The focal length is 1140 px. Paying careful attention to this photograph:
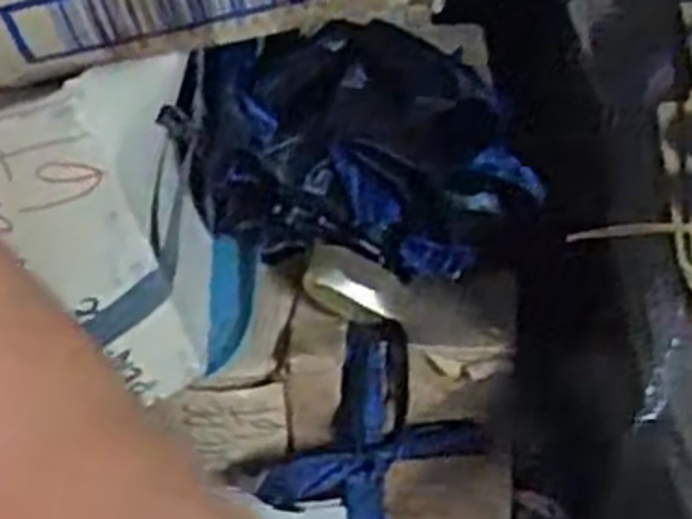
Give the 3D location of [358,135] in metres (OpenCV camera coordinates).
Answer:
(0.006, -0.058, 0.537)

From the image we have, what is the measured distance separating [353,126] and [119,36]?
12.4 centimetres

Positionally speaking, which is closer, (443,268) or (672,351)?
(672,351)

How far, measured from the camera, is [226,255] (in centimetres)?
59.3

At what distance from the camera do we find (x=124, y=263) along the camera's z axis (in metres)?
0.470

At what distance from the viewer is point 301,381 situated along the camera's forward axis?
0.532m

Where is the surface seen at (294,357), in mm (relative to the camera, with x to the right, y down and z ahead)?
(-24, 45, 526)

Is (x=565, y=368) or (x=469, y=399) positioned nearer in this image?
(x=469, y=399)

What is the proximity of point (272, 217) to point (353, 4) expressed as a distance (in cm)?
13.7

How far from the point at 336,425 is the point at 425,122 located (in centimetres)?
15.1

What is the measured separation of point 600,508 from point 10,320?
0.423m

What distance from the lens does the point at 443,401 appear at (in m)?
0.540

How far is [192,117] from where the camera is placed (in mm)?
532

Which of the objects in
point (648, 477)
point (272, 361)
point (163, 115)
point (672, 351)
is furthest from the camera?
point (648, 477)

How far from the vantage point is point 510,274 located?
1.848ft

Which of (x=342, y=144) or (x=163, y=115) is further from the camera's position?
(x=342, y=144)

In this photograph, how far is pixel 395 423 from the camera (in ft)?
1.796

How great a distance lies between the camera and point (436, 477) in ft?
1.913

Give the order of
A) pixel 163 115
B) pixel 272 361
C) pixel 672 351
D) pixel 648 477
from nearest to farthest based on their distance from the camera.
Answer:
pixel 672 351, pixel 163 115, pixel 272 361, pixel 648 477

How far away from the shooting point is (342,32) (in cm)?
52.9

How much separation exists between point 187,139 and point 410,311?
13.7 cm

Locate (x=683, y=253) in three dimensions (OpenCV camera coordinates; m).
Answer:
(0.131, -0.002, 0.453)

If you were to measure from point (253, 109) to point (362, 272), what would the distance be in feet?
0.305
